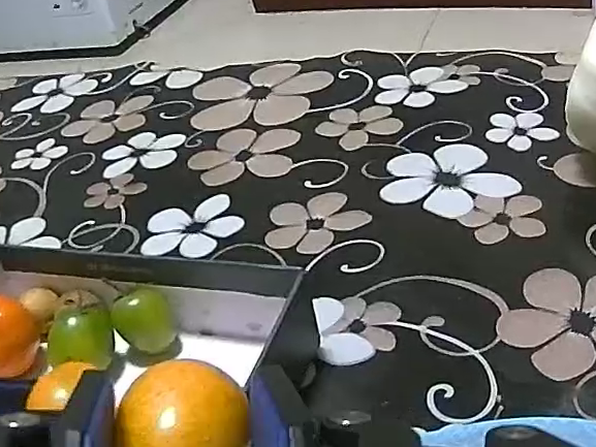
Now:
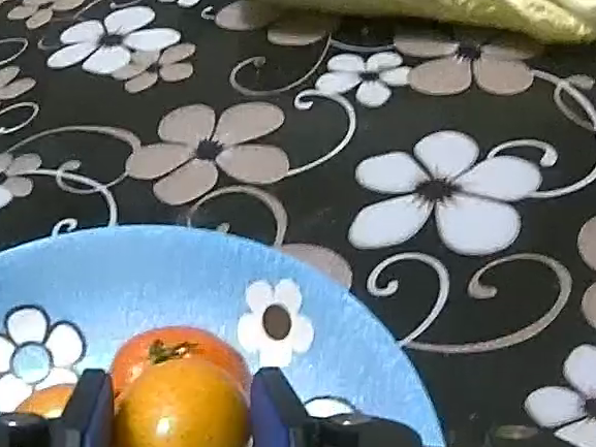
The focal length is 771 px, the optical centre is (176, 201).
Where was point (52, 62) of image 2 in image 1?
[386, 196]
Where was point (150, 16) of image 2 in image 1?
[482, 157]
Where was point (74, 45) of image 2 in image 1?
[407, 180]
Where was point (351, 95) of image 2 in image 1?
out of view
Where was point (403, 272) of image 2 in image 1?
out of view
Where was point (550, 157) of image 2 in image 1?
out of view
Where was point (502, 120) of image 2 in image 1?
out of view
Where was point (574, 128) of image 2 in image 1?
out of view
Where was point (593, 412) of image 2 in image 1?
out of view
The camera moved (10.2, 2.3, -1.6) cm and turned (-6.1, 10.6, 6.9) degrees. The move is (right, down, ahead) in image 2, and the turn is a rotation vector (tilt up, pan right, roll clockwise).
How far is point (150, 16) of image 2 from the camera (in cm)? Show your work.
Same point in image 1: (482, 157)
Lens distortion: too large to triangulate
Estimated depth ≈ 43.8 cm
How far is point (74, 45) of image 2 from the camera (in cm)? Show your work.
Same point in image 1: (407, 180)
Lens distortion: too large to triangulate
Estimated depth ≈ 43.1 cm
